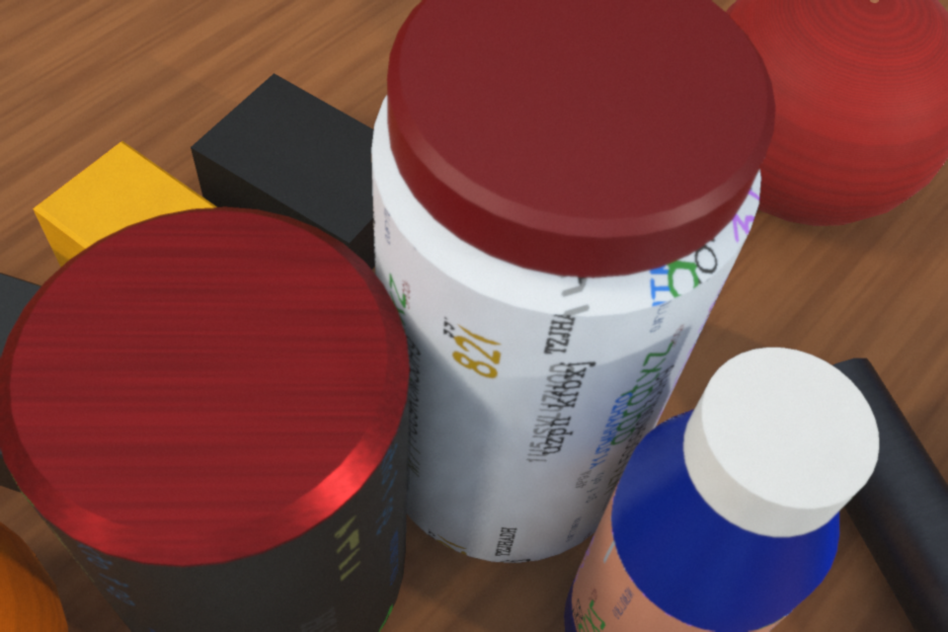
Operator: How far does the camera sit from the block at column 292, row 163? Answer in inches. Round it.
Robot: 13
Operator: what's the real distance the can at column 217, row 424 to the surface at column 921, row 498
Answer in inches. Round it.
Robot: 7
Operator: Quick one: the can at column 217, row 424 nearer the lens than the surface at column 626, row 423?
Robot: yes
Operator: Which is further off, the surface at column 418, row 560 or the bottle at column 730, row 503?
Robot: surface at column 418, row 560
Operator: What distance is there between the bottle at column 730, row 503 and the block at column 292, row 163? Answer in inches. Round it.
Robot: 8
